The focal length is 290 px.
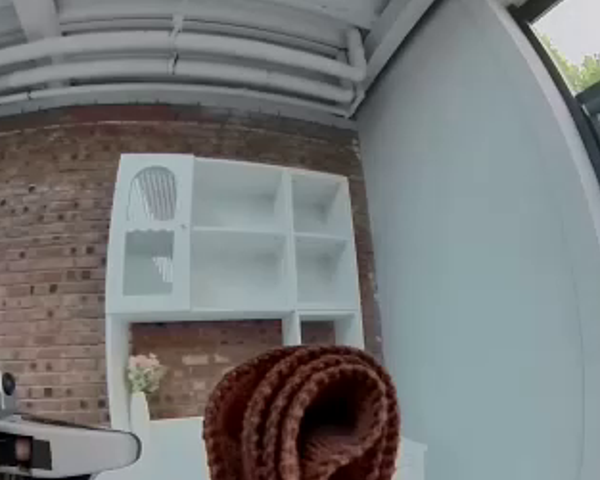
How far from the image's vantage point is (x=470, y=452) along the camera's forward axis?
0.819m

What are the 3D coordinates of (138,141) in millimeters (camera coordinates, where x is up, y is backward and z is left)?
(590, -1562, 880)

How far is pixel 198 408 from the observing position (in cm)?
112.1

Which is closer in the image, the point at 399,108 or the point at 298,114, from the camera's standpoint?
the point at 399,108

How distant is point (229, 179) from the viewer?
138.9 centimetres

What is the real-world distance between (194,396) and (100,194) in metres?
1.121

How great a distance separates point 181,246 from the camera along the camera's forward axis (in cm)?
106.8

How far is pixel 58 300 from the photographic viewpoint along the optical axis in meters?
1.119

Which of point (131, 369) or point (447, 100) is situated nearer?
point (131, 369)

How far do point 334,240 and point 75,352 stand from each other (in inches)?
50.86

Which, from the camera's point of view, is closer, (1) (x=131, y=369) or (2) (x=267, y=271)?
(1) (x=131, y=369)

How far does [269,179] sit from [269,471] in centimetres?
141.9

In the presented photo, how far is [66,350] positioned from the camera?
1.043 m

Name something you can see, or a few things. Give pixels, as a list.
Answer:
- cloth [296,459]

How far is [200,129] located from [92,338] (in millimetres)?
1270

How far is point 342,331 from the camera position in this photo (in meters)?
1.313

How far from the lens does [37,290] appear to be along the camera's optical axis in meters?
1.103

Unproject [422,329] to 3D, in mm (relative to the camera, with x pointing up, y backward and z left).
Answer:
(-395, -1251, -582)
